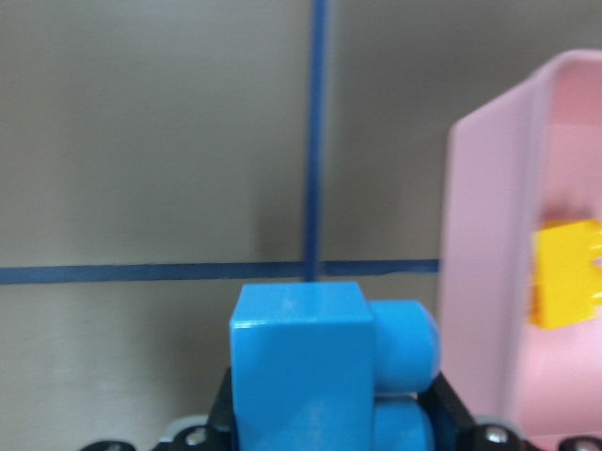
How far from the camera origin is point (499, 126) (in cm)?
22.9

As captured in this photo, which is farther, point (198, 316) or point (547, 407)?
point (547, 407)

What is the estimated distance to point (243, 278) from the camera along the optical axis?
0.279 metres

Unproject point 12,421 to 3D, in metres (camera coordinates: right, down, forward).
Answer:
(-0.180, 0.120, 0.268)

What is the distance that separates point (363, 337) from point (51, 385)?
0.786ft

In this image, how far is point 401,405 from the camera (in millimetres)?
125

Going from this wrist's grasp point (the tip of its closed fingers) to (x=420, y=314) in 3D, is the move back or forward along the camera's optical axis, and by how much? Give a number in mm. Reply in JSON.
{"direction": "back", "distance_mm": 26}

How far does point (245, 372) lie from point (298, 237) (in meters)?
0.170

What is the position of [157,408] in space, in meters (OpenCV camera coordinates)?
(-0.093, 0.116, 0.278)

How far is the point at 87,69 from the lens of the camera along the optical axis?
0.260m

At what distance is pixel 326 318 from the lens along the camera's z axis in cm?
11.7

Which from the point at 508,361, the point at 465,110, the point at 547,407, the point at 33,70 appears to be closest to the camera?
the point at 508,361

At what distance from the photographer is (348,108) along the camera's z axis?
0.280 m

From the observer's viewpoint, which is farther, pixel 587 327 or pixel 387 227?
pixel 587 327

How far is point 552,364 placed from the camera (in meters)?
0.308

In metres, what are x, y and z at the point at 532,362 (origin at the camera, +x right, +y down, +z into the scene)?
(0.161, 0.095, 0.306)

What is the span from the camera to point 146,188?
26.9 centimetres

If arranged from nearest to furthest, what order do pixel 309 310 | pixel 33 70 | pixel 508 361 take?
pixel 309 310, pixel 508 361, pixel 33 70

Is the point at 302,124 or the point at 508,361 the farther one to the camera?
the point at 302,124

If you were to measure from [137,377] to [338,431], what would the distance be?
20.3 cm

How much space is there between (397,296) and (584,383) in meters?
0.156

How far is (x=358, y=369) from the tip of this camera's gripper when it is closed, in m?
0.047

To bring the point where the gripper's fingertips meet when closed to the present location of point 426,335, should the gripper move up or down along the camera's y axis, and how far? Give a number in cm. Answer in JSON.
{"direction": "up", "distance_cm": 2.6}

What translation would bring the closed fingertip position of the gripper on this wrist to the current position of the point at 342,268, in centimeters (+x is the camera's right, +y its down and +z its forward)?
(1.3, -3.0, 12.7)

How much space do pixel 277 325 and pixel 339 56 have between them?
0.212 metres

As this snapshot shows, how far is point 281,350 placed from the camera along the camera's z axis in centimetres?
11.6

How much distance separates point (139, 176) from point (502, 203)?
8.18 inches
